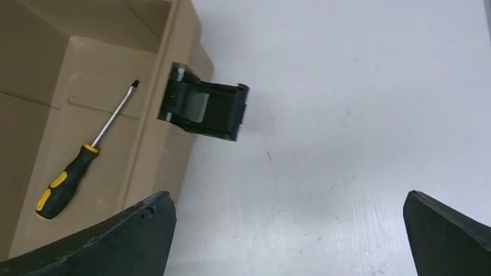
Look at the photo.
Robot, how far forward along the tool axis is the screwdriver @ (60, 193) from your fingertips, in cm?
17.9 cm ahead.
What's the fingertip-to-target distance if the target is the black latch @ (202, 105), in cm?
Something like 24.0 cm.
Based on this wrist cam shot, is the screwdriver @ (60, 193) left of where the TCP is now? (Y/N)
Y.
